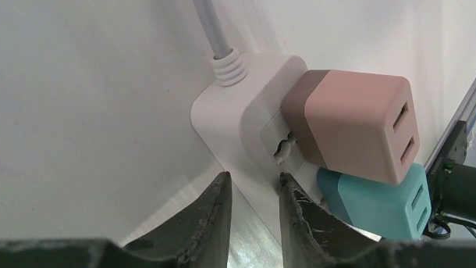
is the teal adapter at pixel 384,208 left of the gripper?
nope
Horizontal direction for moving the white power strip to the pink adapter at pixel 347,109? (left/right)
right
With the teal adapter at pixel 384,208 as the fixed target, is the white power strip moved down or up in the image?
down
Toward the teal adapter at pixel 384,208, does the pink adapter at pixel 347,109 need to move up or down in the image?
down
